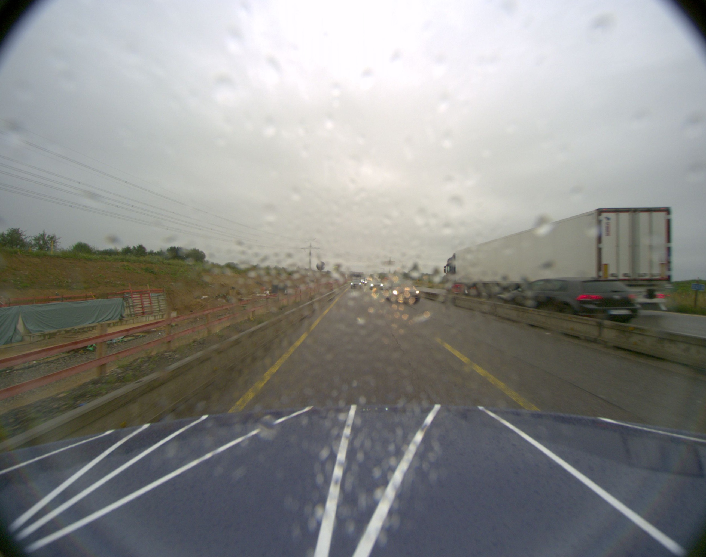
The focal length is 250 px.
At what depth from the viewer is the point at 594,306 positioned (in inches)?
257

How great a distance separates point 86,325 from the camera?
24.9m

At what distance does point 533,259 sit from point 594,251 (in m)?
3.28

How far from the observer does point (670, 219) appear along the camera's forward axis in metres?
7.78

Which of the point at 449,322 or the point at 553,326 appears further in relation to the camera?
the point at 449,322

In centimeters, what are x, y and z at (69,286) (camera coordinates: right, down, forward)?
(-3166, 63, 2755)

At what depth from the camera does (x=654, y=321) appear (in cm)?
528

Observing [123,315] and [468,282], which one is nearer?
[468,282]

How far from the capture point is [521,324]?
25.8 feet

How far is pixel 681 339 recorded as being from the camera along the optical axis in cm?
508

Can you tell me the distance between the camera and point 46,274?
2729 cm

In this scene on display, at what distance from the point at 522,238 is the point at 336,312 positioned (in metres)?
11.0

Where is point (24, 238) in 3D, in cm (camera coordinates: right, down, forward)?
(-7977, -1022, 5997)

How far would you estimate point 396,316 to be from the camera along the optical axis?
1053cm

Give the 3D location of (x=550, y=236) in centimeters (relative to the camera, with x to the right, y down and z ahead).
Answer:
(924, -211, 1167)

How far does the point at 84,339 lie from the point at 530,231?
33.7m

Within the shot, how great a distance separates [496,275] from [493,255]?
4.43 feet

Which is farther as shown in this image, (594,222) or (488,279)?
(488,279)

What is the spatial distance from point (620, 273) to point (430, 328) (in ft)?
23.2

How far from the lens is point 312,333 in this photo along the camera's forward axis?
25.8 feet

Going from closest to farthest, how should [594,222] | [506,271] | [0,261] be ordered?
1. [594,222]
2. [506,271]
3. [0,261]

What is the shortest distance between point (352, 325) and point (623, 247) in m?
9.67

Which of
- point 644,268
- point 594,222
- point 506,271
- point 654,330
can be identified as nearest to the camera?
point 654,330
